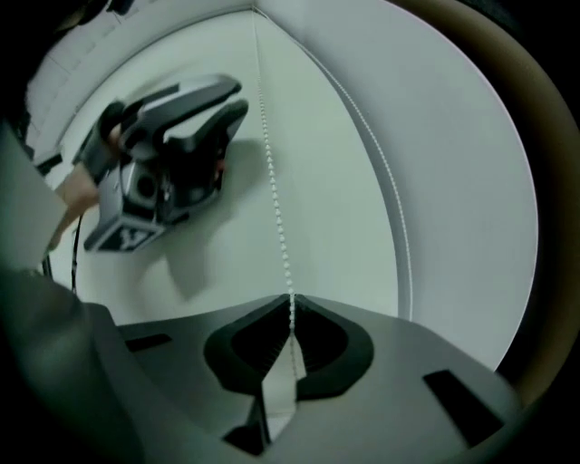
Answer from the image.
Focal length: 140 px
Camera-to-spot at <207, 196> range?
Approximately 12.2 cm.
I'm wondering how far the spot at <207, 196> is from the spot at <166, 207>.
About 4.4 cm, straight-line.
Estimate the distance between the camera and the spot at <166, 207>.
Around 10.7 cm.
